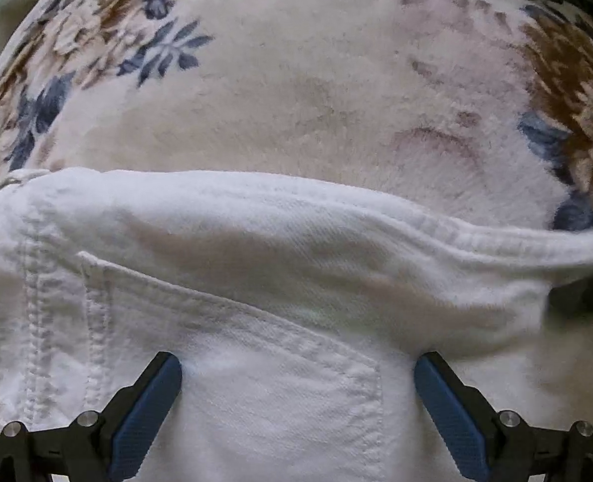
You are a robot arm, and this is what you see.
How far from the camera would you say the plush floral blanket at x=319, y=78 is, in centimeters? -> Around 14.3 centimeters
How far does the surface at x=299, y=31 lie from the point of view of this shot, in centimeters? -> Around 15.0 centimeters
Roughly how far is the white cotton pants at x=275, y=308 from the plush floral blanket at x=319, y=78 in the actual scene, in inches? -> Around 4.4 inches
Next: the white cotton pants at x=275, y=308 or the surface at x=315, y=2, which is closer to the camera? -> The white cotton pants at x=275, y=308
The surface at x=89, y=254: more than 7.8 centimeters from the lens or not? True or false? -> True
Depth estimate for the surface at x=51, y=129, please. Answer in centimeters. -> Around 17.8 centimeters
